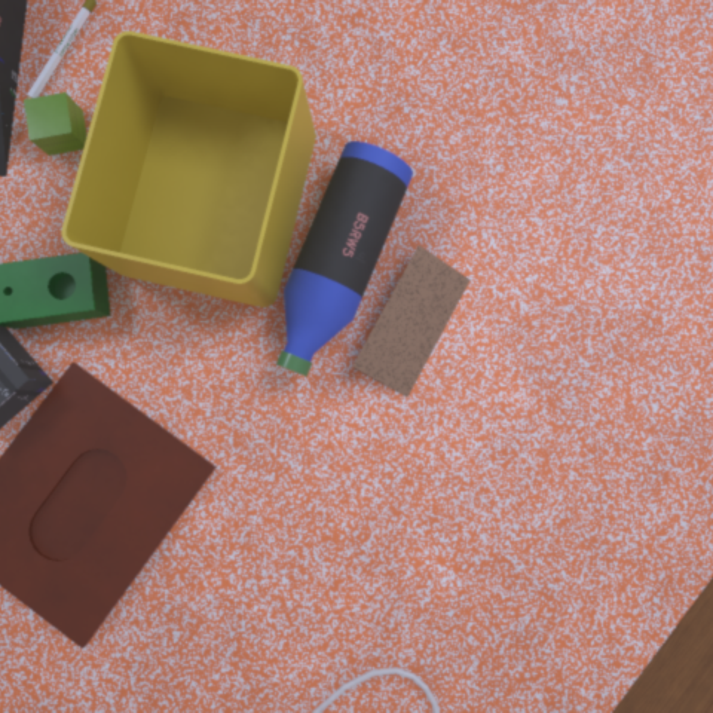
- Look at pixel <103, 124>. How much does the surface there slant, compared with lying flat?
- Roughly 89 degrees.
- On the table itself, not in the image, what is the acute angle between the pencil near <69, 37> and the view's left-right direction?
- Roughly 61 degrees.
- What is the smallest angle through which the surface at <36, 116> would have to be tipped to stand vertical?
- Roughly 90 degrees.
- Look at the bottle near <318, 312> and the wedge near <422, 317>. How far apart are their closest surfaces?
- Roughly 2 cm.
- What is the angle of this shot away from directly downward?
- Roughly 6 degrees.
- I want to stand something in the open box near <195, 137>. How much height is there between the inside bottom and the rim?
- Roughly 11 cm.
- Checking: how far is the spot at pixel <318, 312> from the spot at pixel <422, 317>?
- Roughly 10 cm.
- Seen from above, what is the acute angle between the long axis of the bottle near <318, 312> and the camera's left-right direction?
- Roughly 68 degrees.
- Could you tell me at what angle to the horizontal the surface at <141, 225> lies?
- Roughly 0 degrees.
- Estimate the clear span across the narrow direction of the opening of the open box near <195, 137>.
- Roughly 15 cm.
